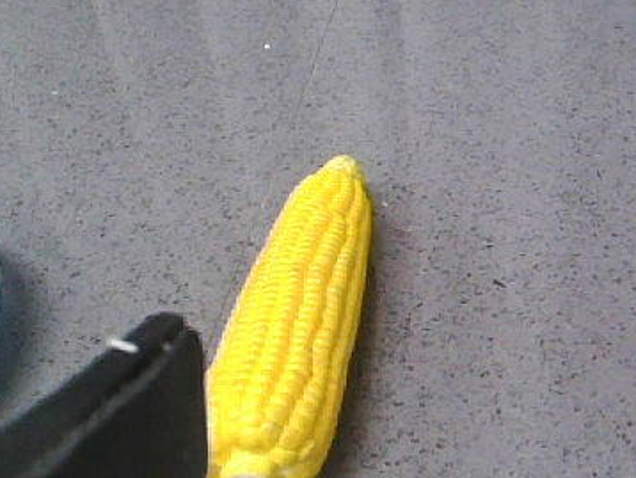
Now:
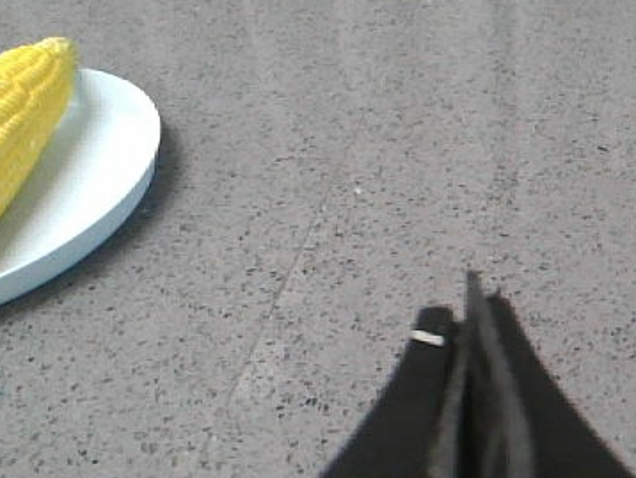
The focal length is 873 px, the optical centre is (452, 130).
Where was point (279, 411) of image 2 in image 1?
out of view
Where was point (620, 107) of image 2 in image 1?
[515, 228]
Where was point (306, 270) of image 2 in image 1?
hidden
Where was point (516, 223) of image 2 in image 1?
[410, 386]
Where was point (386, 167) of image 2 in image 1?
hidden
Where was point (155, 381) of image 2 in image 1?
out of view
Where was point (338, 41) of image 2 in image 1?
[214, 154]
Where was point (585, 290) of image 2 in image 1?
[485, 472]
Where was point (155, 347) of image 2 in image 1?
out of view
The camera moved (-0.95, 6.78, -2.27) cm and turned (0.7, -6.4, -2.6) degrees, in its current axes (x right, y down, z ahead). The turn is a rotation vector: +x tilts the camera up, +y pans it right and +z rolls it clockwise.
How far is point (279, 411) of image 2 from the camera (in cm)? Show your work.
In image 1: out of view, so can't triangulate
Depth ~ 29.9 cm
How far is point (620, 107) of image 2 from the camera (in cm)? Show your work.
In image 1: (515, 228)
Lens distortion: small
Without the rotation = (515, 228) rotated by (-0.7, 6.4, 2.6) degrees = (610, 245)
Disparity in y = 245 - 107 = 138 px
Pixels from centre = 245 - 130 = 115 px
Depth = (focal length * move down - pixels from centre * move ahead) / disparity = (873 * 6.78 - 115 * (-2.27)) / 138 = (5918.94 - (-261.05)) / 138 = 6179.99 / 138 = 44.8 cm
